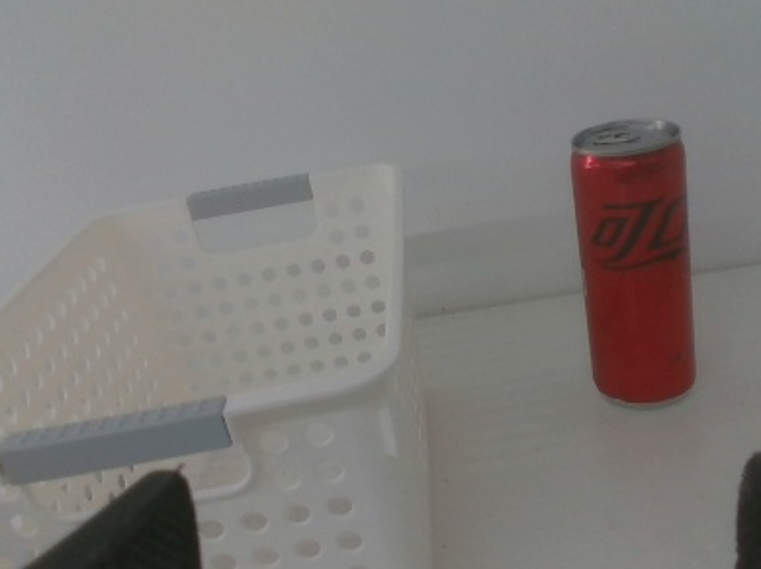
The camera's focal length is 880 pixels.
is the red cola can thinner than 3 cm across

no

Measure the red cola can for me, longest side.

15.7 cm

